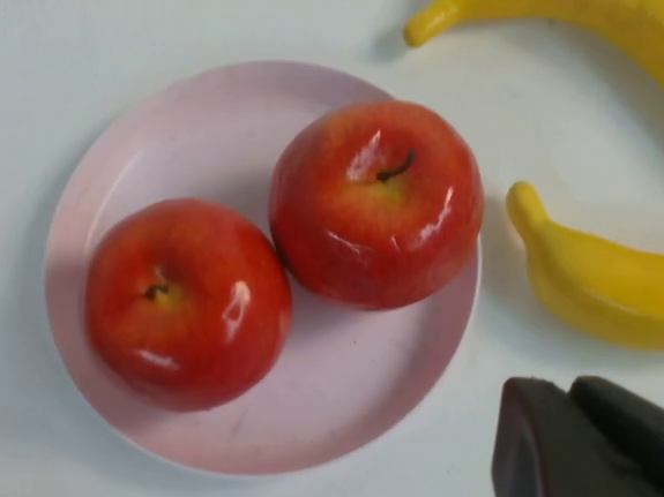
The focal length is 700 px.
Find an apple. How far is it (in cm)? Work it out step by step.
Position in the image: (187, 294)
Edge pixels: (124, 219), (250, 386)
Span in pixels = sqrt((250 - 124)**2 + (386 - 219)**2) = 209 px
Actual span ~ 7.8 cm
Depth = focal length * actual span / span in pixels = 700 * 7.8 / 209 = 26.1 cm
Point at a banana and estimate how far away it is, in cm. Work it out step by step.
Position in the image: (601, 285)
Edge pixels: (560, 317), (603, 238)
Span in pixels = sqrt((603 - 560)**2 + (317 - 238)**2) = 90 px
Actual span ~ 3.6 cm
Depth = focal length * actual span / span in pixels = 700 * 3.6 / 90 = 28.0 cm
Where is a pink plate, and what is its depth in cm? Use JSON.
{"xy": [352, 371], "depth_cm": 30.1}
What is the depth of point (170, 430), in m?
0.301
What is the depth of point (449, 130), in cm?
25.0
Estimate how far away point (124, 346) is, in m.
0.241
